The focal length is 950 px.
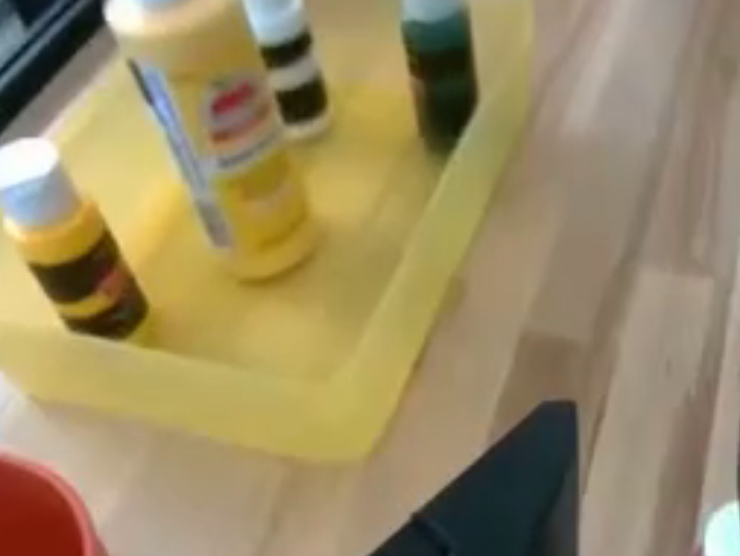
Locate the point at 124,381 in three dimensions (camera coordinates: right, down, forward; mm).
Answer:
(-90, 40, 386)

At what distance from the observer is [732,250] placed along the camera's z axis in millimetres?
424

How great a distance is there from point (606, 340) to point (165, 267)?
21.5cm

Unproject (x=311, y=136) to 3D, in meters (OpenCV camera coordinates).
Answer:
(-0.028, -0.075, 0.524)

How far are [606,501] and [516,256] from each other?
0.136m

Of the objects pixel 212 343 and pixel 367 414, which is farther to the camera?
pixel 212 343

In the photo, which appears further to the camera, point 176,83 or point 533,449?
point 176,83

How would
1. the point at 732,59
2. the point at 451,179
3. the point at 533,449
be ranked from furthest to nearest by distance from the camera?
the point at 732,59 → the point at 451,179 → the point at 533,449

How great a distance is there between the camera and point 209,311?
1.501 ft

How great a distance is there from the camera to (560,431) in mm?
95

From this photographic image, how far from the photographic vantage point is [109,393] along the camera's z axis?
403mm

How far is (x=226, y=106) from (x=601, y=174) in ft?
0.624

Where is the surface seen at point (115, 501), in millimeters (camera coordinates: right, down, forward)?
(-97, 88, 397)

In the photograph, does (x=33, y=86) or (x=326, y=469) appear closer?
(x=326, y=469)

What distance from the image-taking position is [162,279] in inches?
18.75

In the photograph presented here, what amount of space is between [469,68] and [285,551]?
24.3cm

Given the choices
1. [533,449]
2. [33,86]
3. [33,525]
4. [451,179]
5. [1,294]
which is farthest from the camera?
[33,86]

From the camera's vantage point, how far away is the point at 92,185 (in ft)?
1.568

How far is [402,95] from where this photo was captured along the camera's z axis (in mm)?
543

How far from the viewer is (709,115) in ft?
1.606

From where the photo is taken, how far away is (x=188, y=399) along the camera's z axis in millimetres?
376

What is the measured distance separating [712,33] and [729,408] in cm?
26.8

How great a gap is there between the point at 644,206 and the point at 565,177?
0.147 ft
